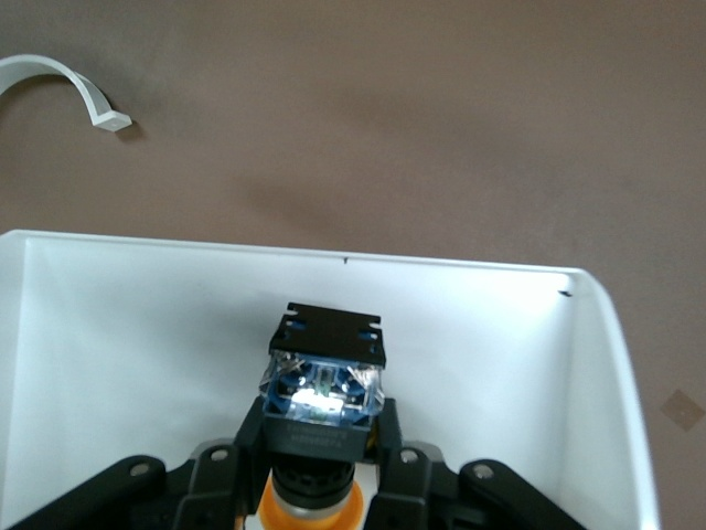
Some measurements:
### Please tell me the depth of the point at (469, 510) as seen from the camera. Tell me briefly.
In this image, the depth of the point at (469, 510) is roughly 103 millimetres.

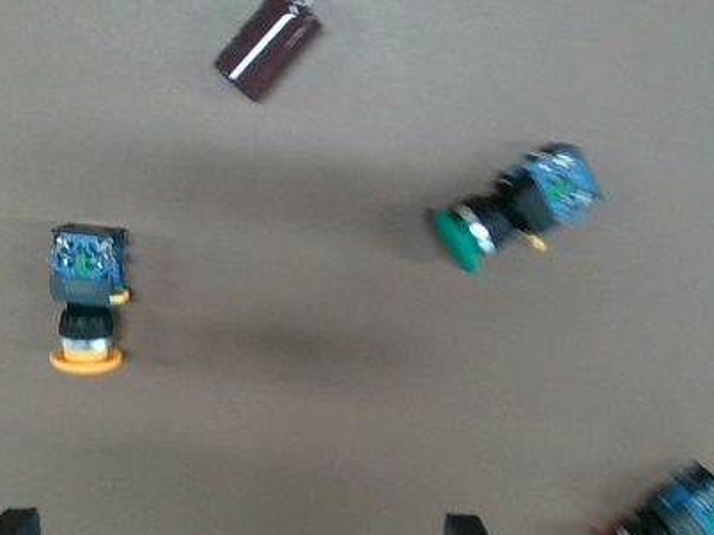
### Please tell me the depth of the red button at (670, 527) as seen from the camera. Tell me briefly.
In this image, the depth of the red button at (670, 527) is roughly 413 millimetres.

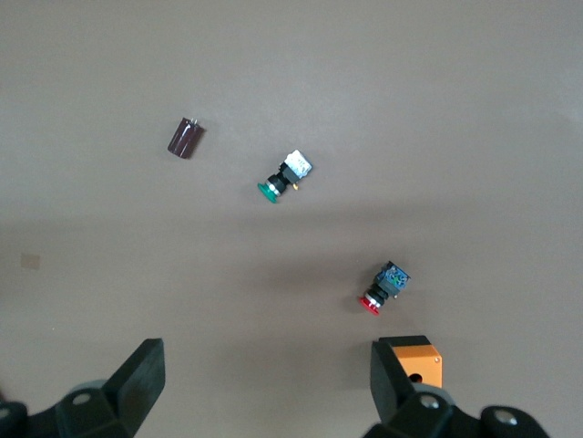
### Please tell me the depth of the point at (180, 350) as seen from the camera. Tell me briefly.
In this image, the depth of the point at (180, 350) is roughly 571 millimetres.

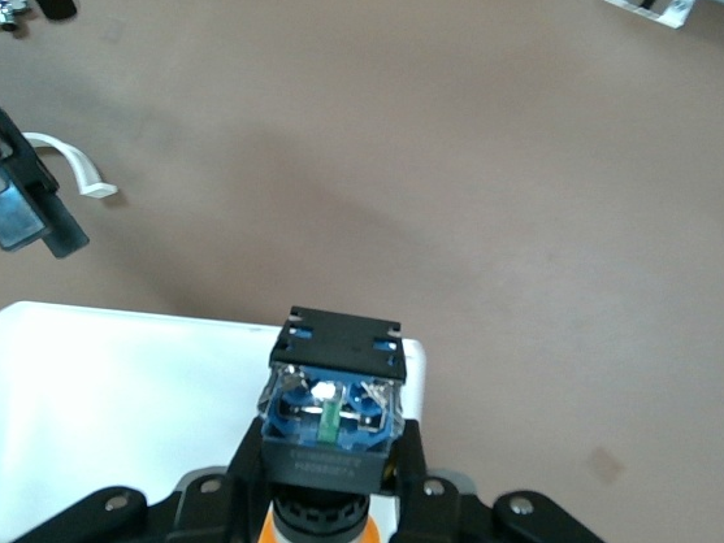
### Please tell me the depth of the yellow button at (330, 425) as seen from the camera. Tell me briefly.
In this image, the depth of the yellow button at (330, 425) is roughly 131 millimetres.

